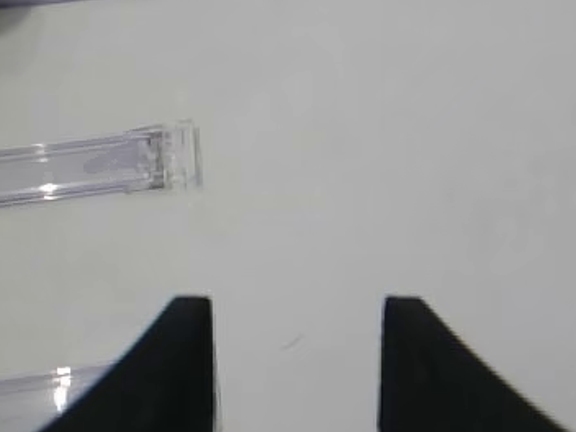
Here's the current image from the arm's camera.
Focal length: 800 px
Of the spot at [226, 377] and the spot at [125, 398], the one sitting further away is the spot at [226, 377].
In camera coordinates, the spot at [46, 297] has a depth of thirty-four centimetres.
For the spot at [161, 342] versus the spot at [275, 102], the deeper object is the spot at [275, 102].
